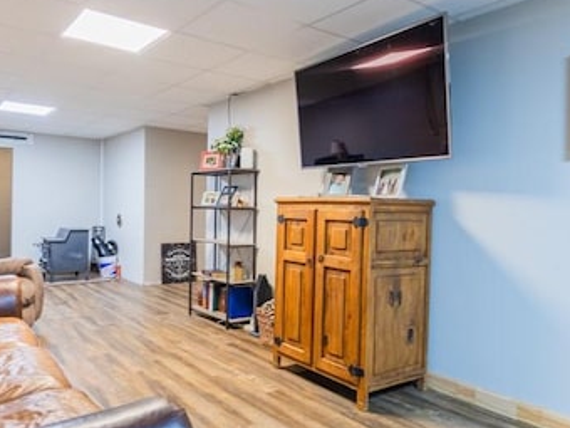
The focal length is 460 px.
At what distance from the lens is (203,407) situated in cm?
253

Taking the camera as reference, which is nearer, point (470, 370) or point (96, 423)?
point (96, 423)

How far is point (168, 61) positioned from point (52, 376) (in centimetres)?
259

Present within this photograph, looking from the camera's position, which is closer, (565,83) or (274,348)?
(565,83)

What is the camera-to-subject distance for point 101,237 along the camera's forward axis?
7254mm

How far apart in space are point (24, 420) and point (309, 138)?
2.71 meters

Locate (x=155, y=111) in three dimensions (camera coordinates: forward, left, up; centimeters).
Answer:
(534, 155, 120)

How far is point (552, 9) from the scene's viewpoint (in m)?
2.59

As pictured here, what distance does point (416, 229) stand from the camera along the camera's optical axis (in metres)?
2.95

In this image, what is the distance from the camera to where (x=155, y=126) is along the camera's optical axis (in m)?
6.32

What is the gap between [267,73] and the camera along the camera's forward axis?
3866mm

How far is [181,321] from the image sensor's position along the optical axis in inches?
172

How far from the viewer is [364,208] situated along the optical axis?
2.68 metres

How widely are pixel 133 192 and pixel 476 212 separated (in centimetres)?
504

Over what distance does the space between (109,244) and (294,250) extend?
4.86 m

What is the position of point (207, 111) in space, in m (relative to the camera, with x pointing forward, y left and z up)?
(5.32, 0.93, 1.18)

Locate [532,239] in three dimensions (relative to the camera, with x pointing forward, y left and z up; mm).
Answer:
(2630, -1308, -139)

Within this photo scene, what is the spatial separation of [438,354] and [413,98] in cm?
159

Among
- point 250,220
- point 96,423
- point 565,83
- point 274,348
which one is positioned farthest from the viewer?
point 250,220

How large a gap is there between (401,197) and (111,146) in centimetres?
564

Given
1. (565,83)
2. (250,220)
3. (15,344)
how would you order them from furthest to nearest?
(250,220) > (565,83) > (15,344)

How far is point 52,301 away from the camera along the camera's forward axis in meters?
5.01

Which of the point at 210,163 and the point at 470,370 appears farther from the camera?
the point at 210,163
